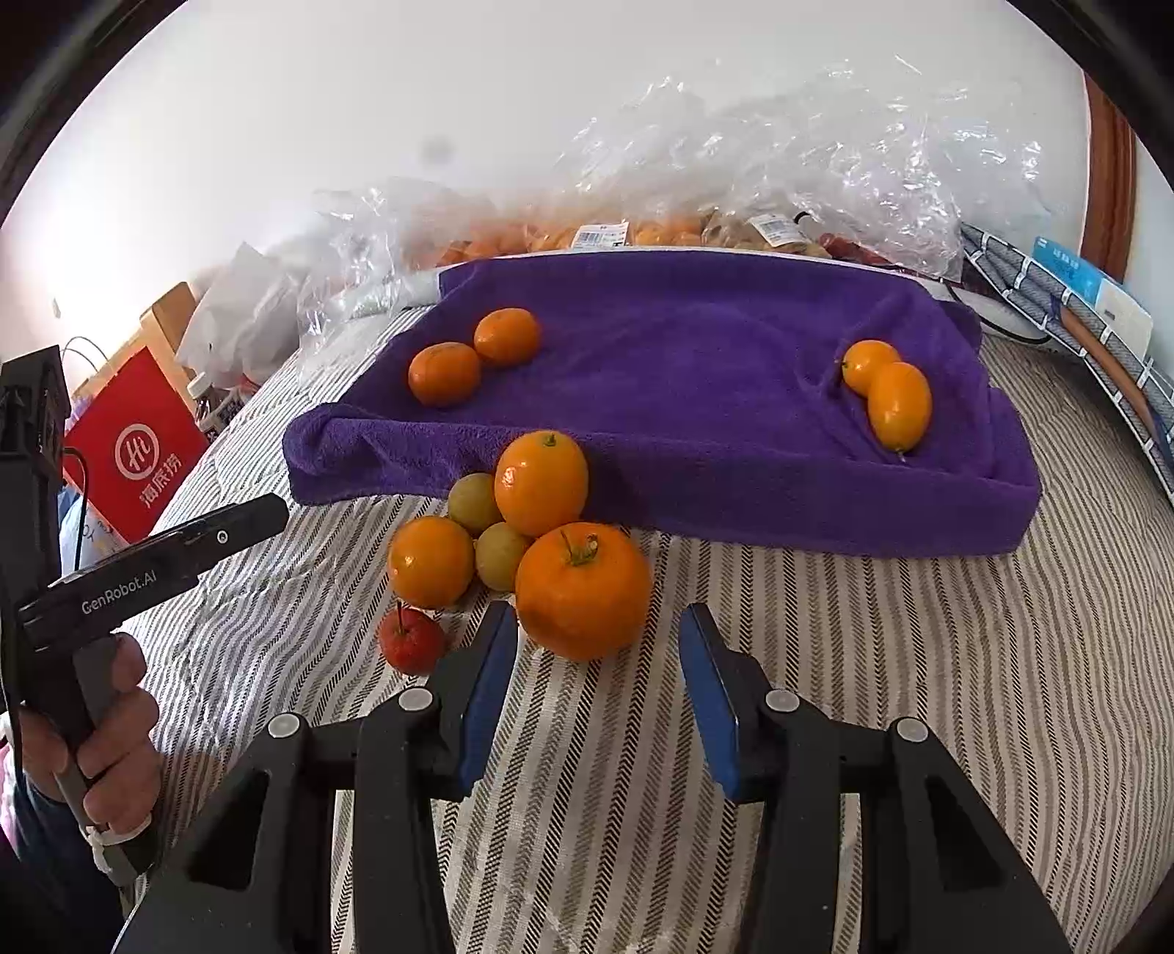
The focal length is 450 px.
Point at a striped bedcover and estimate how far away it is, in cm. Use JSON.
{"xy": [596, 836], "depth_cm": 10.1}
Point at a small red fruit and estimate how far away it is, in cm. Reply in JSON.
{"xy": [413, 641], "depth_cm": 13.5}
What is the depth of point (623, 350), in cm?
25.1
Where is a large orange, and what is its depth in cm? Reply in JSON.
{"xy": [585, 581], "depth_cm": 12.2}
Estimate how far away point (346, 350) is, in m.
0.33
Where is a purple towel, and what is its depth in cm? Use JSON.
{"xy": [690, 372], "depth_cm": 22.8}
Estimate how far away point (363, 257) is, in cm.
33.4
